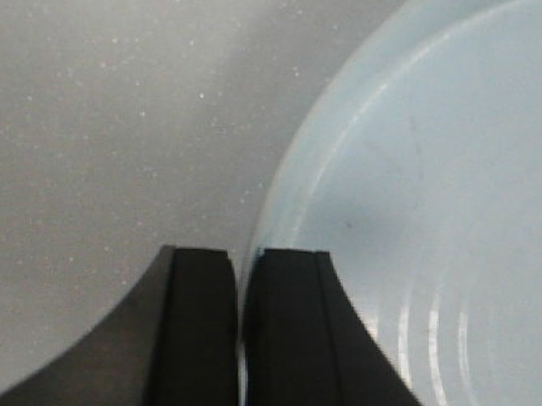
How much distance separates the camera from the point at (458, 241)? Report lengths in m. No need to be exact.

0.14 meters.

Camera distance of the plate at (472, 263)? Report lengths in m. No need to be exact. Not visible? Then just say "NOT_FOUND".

0.14 meters.

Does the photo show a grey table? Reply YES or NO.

YES.

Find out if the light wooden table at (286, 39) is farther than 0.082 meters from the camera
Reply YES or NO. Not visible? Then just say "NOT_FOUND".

NOT_FOUND

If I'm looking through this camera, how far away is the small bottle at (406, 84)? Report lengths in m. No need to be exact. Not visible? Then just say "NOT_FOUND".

NOT_FOUND

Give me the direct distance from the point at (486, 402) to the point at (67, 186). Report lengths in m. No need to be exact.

0.10 meters.

